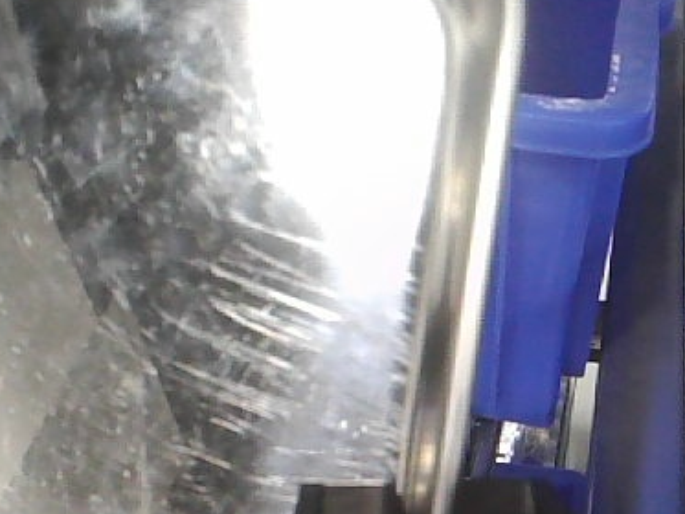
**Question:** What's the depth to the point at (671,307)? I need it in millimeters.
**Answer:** Roughly 396 millimeters from the viewpoint.

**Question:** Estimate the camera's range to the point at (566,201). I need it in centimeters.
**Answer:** That's 32.3 centimeters.

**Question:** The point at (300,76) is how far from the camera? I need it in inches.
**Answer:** I'd estimate 7.1 inches.

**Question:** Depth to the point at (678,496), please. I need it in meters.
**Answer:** Estimated at 0.332 meters.

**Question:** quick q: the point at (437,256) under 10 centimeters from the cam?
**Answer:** No.

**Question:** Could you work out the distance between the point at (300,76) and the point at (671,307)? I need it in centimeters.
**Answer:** My estimate is 27.1 centimeters.

